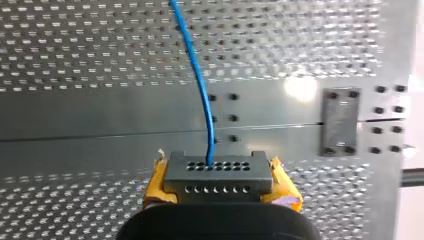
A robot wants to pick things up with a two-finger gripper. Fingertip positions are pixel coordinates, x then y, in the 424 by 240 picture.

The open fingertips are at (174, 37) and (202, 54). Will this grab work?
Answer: No

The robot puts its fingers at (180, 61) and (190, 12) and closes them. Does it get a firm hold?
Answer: No

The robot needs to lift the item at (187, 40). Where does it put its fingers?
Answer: [[165, 57], [211, 35]]

